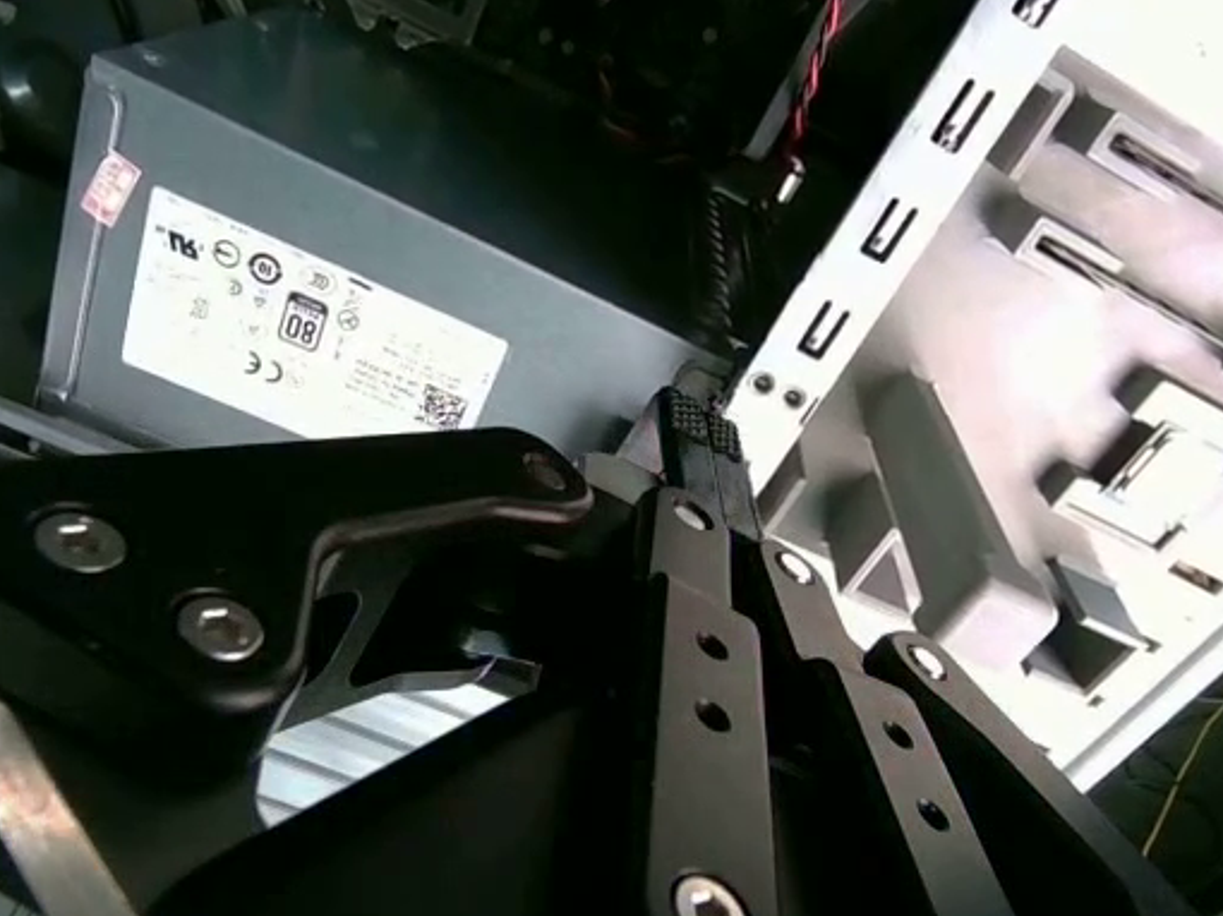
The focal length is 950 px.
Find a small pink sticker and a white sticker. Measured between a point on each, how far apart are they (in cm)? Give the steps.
Small pink sticker: at (116, 176), depth: about 18.8 cm
White sticker: at (243, 320), depth: about 20.4 cm
Difference in the image plane: about 3.2 cm
Depth difference = 20.4 - 18.8 = 1.6 cm
Total distance = sqrt(difference in the image plane^2 + depth difference^2) = sqrt(3.2^2 + 1.6^2) = 3.6 cm
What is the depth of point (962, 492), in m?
0.296
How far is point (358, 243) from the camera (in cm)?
19.4
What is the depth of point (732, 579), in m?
0.130
